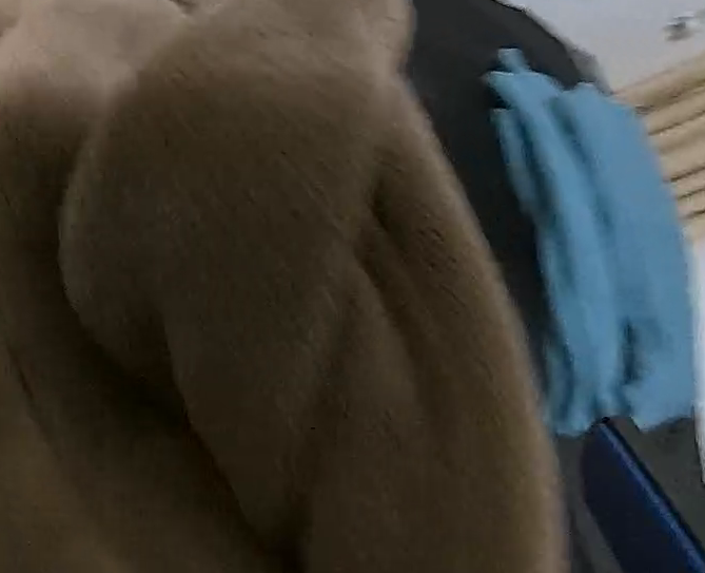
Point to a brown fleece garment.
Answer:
(167, 274)

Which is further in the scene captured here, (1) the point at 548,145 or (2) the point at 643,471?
(1) the point at 548,145

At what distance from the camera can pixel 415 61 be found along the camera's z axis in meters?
0.392

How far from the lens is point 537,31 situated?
58.6 centimetres

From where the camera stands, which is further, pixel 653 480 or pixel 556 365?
pixel 556 365

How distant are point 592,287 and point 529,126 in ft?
0.397

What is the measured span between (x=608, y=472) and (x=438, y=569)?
0.039 meters

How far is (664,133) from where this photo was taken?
1.228m

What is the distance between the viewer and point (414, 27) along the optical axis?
1.328ft

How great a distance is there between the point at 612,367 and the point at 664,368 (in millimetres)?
117

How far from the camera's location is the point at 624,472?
0.094 metres

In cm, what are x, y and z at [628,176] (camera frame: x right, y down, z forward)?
(21.7, -8.2, 46.9)

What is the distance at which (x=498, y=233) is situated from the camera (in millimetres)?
411

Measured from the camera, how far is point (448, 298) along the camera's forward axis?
0.081 meters

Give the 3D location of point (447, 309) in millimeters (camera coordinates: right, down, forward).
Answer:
(12, 3, 80)

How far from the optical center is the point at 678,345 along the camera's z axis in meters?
0.491

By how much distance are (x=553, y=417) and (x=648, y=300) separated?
4.10 inches
